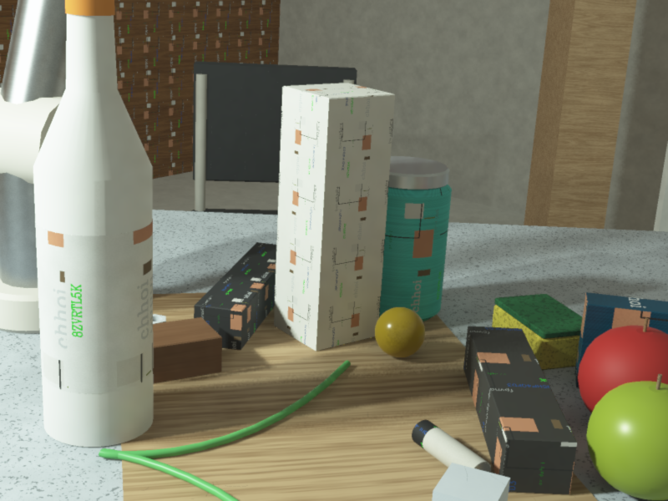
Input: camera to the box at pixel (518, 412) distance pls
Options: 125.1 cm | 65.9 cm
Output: 65.9 cm
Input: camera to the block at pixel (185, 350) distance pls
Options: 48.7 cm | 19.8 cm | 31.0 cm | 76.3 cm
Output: 76.3 cm
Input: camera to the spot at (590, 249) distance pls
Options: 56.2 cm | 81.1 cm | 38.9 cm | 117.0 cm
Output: 117.0 cm
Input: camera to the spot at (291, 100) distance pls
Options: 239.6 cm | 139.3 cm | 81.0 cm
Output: 81.0 cm
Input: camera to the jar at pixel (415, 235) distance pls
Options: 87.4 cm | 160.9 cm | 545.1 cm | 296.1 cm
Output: 87.4 cm
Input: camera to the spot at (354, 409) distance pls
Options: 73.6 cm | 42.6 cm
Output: 73.6 cm
